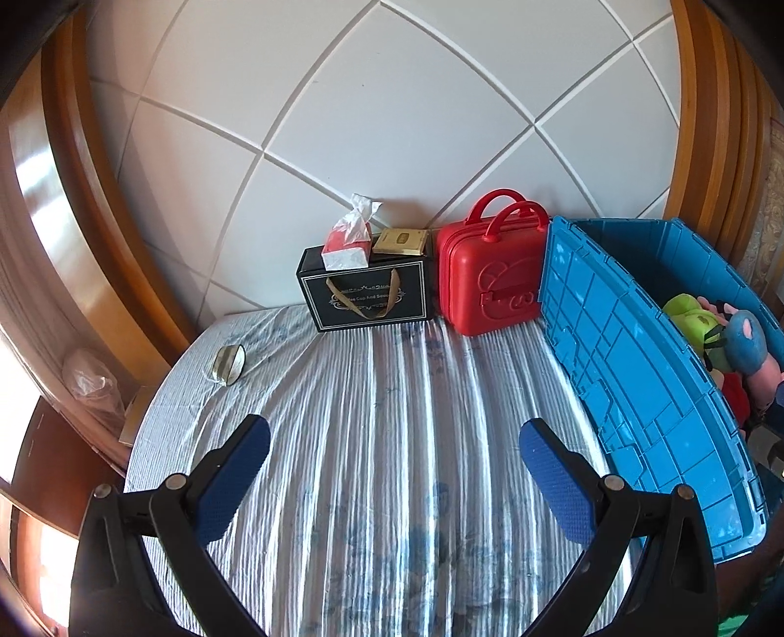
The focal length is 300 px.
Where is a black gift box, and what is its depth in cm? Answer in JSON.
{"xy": [365, 293], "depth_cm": 65.7}
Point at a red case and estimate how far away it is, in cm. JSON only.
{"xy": [490, 279], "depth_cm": 54.1}
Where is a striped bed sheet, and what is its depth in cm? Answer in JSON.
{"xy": [392, 417], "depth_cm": 55.4}
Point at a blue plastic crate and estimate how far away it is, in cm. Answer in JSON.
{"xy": [637, 353], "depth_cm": 28.4}
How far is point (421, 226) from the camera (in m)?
0.685
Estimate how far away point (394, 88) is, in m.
0.454
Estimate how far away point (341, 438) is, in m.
0.534
